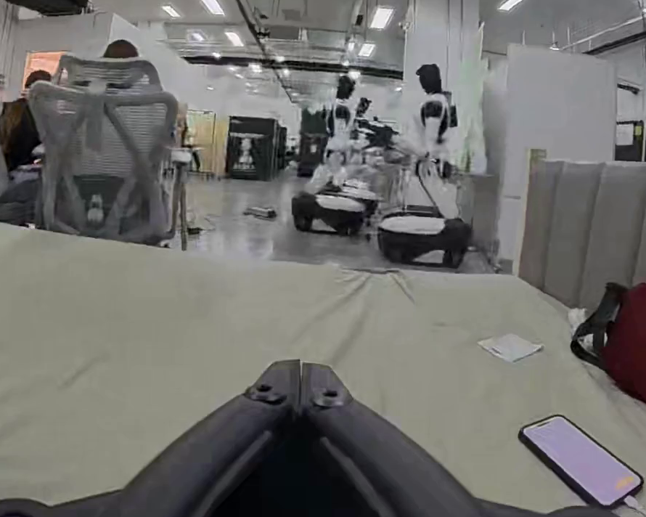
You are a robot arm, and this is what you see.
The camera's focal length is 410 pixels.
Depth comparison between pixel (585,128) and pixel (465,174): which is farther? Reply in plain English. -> Pixel (465,174) is further away.
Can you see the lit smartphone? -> yes
